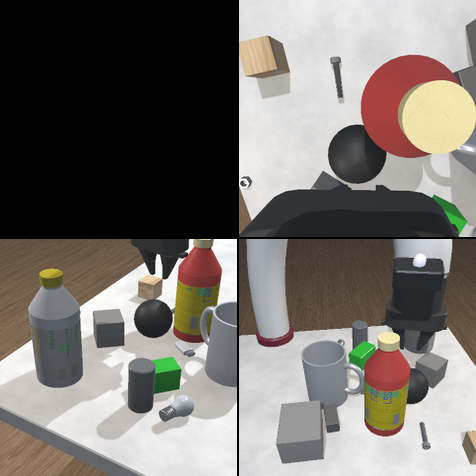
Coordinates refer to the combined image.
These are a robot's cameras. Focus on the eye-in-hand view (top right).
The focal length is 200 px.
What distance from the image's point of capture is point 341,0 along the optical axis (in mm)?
235

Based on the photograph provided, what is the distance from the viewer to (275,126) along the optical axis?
0.854 ft

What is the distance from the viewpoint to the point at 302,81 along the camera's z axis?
0.822ft

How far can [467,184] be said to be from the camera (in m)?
0.25

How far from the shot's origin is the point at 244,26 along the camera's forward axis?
24.6 centimetres

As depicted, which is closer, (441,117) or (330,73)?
(441,117)

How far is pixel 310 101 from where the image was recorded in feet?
0.83

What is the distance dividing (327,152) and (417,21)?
0.20 m

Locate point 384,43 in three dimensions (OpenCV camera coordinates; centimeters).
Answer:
(3.2, -9.0, 23.8)

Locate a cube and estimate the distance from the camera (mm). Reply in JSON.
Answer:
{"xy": [262, 57], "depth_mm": 215}

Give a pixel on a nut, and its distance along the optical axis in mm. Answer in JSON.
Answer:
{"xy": [242, 184], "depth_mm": 270}

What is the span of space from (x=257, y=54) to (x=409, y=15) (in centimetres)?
17.4

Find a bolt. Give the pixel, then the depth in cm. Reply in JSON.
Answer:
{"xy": [337, 75], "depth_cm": 23.7}

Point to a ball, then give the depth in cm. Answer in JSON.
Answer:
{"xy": [355, 155], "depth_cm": 19.2}

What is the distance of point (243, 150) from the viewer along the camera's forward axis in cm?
26.7

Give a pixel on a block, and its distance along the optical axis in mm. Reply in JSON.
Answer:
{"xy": [472, 83], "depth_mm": 217}

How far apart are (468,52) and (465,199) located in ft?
0.62

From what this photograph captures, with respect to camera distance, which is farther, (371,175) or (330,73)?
(330,73)

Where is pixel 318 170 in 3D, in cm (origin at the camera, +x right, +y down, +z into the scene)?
(-5.0, 6.8, 26.4)

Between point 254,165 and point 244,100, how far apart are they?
8.3 centimetres

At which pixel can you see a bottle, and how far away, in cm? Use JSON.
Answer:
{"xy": [421, 112], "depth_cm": 7.8}

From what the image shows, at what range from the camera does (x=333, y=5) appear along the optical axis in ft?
0.78
